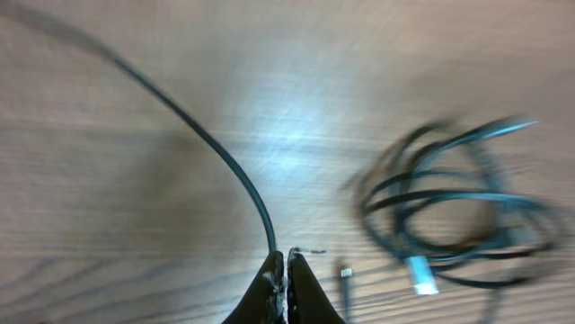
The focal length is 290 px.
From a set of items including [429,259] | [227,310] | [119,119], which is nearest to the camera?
[119,119]

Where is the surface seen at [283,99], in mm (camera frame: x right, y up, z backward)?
(-4, 48, -223)

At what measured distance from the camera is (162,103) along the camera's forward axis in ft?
0.675

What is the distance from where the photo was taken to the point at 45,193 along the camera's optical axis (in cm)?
19.4

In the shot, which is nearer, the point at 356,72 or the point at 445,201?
the point at 356,72

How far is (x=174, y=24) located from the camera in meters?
0.205

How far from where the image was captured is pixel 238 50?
8.44 inches

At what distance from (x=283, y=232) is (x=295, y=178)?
0.043 meters

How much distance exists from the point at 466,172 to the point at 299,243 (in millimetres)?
164

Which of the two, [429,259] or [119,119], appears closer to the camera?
[119,119]

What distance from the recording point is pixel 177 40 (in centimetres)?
20.6

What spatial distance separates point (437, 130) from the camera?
0.827 feet

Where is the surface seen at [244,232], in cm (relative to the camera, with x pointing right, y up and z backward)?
(-3.4, -5.3, -22.2)

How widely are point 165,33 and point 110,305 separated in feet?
0.641

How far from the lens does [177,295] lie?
0.214m

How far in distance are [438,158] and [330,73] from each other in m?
0.121

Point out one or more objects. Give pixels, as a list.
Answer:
- separate thin black cable [210, 139]

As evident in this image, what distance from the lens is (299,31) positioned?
0.730 feet
